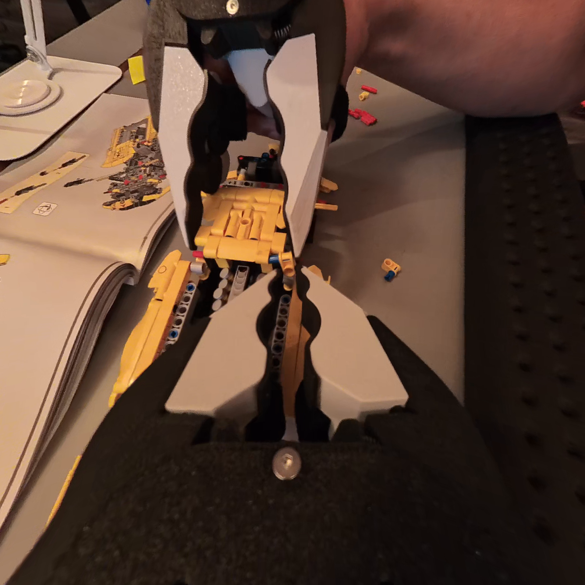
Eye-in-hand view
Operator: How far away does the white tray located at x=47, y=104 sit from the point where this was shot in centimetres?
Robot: About 32.4 centimetres.
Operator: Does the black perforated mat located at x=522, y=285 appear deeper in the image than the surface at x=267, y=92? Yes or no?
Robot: Yes.
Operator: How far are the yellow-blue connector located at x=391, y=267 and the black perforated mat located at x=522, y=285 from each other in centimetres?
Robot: 9.7 centimetres
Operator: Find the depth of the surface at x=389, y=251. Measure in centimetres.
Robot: Estimated at 22.9 centimetres.
